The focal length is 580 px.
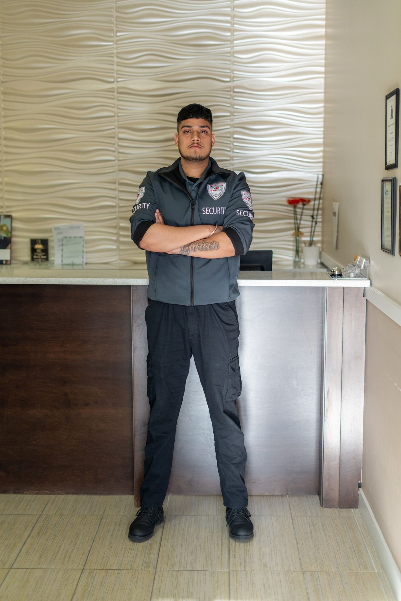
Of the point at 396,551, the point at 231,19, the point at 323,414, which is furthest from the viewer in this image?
the point at 231,19

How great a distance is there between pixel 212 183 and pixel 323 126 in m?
1.82

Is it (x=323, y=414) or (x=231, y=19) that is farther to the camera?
(x=231, y=19)

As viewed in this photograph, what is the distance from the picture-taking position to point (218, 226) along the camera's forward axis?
8.07 feet

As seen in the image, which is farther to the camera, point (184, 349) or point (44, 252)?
point (44, 252)

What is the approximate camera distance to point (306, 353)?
2697mm

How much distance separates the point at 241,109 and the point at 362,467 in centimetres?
251

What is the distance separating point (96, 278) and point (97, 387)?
0.54 meters

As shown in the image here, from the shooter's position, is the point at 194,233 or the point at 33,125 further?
the point at 33,125

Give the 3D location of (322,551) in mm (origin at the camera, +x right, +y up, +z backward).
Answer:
(498, -1024, -2350)

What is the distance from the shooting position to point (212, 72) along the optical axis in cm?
392

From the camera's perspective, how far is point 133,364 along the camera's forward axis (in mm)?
2674

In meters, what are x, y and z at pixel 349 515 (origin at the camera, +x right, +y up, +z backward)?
(0.68, -0.98, -2.63)

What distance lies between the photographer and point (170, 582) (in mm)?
2180

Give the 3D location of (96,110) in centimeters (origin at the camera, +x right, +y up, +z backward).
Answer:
(-72, 132, -400)

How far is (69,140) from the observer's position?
159 inches

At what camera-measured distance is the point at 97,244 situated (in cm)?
416

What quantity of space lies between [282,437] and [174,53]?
105 inches

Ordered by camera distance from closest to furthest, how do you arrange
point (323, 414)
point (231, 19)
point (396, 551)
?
point (396, 551) → point (323, 414) → point (231, 19)

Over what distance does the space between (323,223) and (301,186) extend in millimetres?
309

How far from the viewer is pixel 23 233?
4.20 meters

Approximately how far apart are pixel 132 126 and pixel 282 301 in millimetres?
2008

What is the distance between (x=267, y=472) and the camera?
9.11 ft
